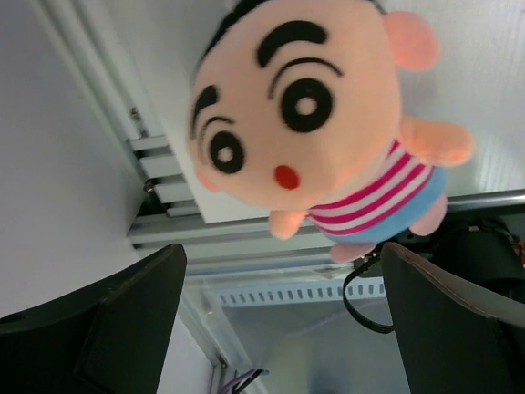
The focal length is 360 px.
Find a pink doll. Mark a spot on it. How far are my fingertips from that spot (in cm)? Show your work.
Where the fingertips would meet: at (282, 253), depth ≈ 14.9 cm
Pink doll: at (303, 133), depth ≈ 15.0 cm
Forward = object depth - fingertip depth = 15.0 - 14.9 = 0.1 cm
Right of the fingertips ≈ 0.9 cm
Down from the fingertips ≈ -5.0 cm
Total distance = √(forward² + right² + down²) = √(0.1² + 0.9² + (-5.0)²) = 5.1 cm
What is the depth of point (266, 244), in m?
0.340
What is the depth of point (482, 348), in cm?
7.3
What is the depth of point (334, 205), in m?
0.209
